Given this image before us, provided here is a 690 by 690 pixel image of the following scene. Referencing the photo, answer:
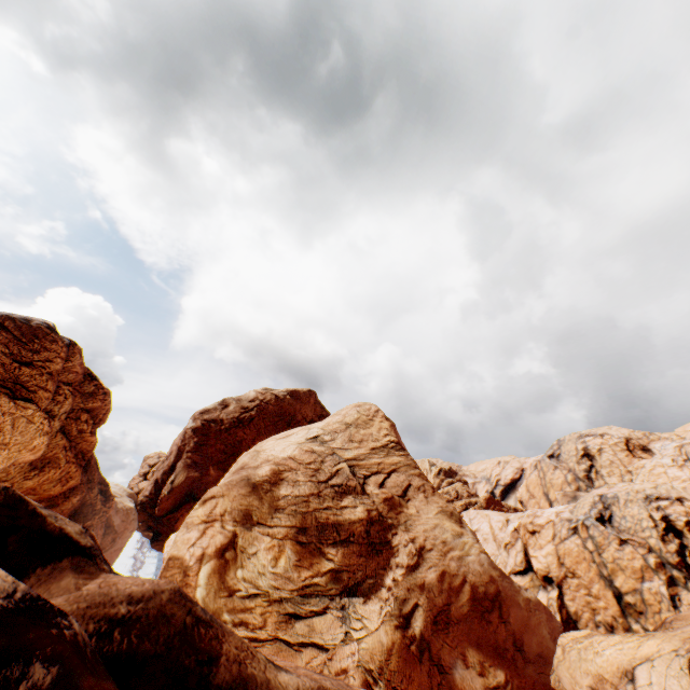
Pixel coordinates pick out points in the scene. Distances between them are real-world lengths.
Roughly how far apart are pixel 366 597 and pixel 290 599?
4.87 metres

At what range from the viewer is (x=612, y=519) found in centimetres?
3769

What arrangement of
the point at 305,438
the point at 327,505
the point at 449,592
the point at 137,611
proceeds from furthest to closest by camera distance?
the point at 305,438, the point at 327,505, the point at 449,592, the point at 137,611

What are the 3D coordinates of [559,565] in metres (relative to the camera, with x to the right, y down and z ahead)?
(23.90, 24.62, 38.53)

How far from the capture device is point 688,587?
31000 mm

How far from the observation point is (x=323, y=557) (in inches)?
936

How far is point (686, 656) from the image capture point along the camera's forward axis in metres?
11.1

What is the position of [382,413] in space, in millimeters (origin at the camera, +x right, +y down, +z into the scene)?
(4124, 7590, 38250)

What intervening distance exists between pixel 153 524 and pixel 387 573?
36.8 m

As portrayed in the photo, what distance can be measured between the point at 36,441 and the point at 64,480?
6870 millimetres

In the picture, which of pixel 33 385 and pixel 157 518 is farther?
pixel 157 518

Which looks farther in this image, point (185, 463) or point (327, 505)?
point (185, 463)

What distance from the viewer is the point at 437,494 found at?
1177 inches

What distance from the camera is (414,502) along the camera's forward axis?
94.6 ft

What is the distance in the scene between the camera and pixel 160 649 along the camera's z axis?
4.18 meters

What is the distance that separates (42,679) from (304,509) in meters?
26.2

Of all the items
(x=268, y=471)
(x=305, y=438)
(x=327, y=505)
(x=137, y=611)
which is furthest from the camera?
(x=305, y=438)

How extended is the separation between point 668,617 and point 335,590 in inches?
672

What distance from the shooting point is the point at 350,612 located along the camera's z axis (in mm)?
21281

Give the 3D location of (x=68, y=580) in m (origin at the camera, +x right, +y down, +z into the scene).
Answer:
(-3.72, 3.17, 4.64)

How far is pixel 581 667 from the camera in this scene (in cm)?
1386

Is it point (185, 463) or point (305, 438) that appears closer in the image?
point (305, 438)

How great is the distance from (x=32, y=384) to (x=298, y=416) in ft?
121
